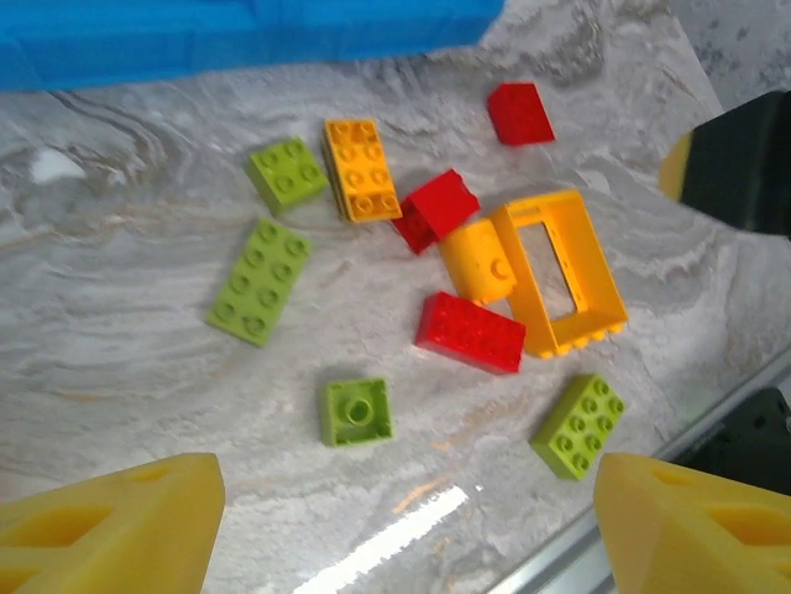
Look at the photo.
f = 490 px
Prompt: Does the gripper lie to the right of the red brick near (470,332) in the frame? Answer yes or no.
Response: no

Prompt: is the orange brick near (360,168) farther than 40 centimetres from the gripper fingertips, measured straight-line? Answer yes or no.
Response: no

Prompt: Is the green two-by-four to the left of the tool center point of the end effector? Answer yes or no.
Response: yes

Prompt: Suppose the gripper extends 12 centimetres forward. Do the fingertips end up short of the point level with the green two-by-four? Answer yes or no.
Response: yes

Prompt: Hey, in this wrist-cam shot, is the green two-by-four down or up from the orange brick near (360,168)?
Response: down

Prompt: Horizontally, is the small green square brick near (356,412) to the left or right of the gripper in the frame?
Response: left

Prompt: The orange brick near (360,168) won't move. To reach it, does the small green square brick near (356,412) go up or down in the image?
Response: up

